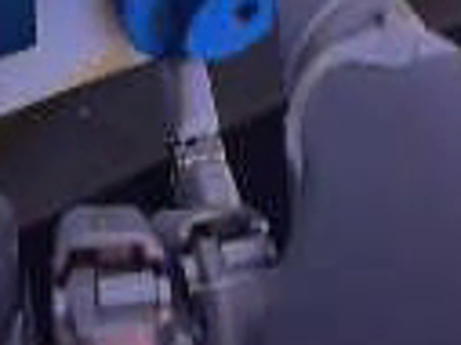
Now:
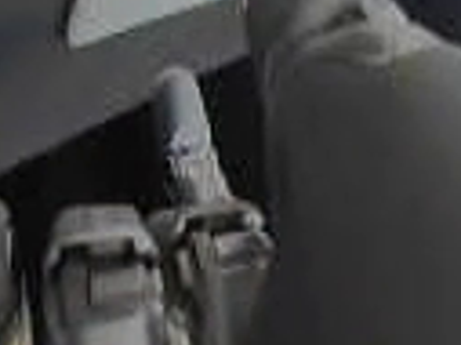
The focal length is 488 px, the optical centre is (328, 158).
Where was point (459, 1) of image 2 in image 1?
out of view
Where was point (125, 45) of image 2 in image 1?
[49, 118]
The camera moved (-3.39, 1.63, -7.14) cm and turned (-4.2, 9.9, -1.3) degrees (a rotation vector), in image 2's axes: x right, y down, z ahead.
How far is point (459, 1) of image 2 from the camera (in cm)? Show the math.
In image 1: out of view, so can't triangulate
Estimated depth ≈ 139.3 cm
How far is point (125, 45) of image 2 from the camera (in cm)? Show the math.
In image 1: (49, 118)
Lens distortion: too large to triangulate
Estimated depth ≈ 21.2 cm
